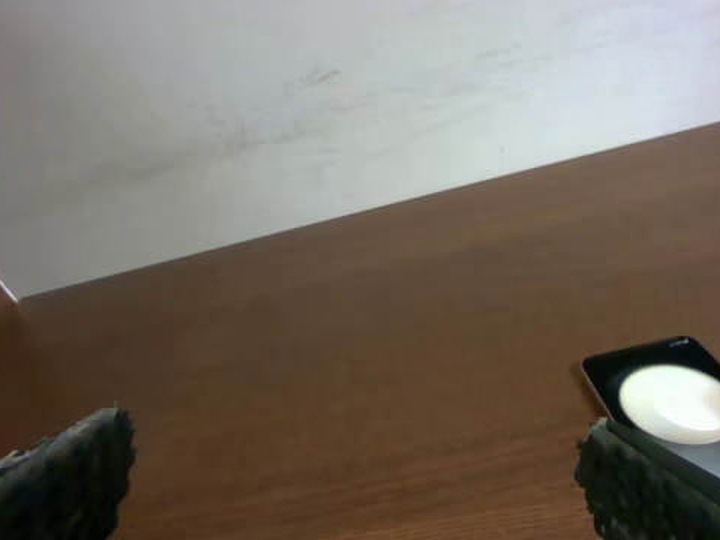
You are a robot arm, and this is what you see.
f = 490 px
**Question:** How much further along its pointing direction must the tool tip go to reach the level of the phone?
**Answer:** About 11.9 centimetres

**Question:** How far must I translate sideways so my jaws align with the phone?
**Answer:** Right 18.0 centimetres

